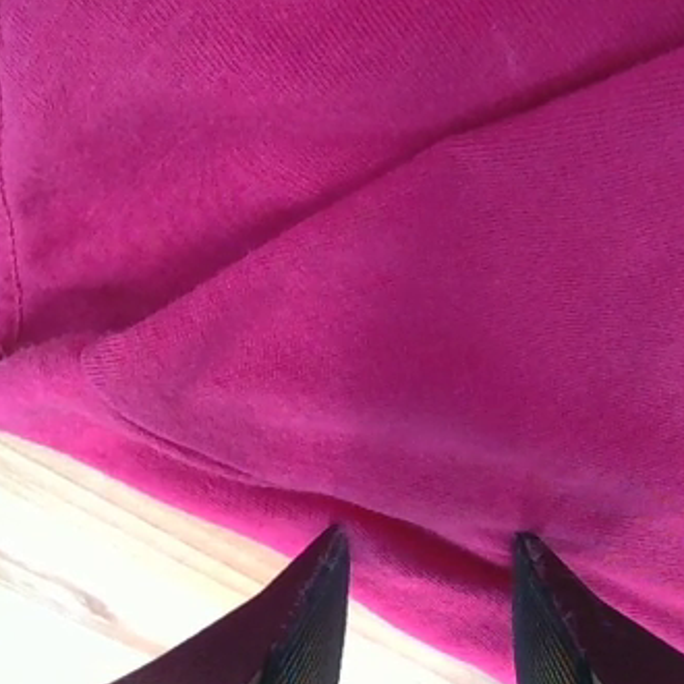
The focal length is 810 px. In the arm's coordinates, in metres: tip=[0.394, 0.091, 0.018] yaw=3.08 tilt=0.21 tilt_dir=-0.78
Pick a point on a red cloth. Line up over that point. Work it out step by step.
Red cloth: pixel (662, 255)
Spot straight below the gripper: (432, 537)
Offset right in the picture: about 0.031 m
Offset up in the picture: about 0.060 m
Picture right, in the arm's axes = (cos(yaw), sin(yaw)) = (cos(3.08), sin(3.08)) = (-0.998, 0.062)
Picture up, in the arm's axes = (-sin(yaw), cos(yaw)) = (-0.062, -0.998)
Move = offset right * picture right + offset up * picture up = 0.031 * (-0.998, 0.062) + 0.060 * (-0.062, -0.998) = (-0.035, -0.058) m
Goal = tip + move = (0.394, 0.091) + (-0.035, -0.058) = (0.359, 0.033) m
Length of the move = sqrt((-0.035)^2 + (-0.058)^2) = 0.068 m
Lined up to begin with (within 0.02 m)? 0.068 >= 0.02, so no
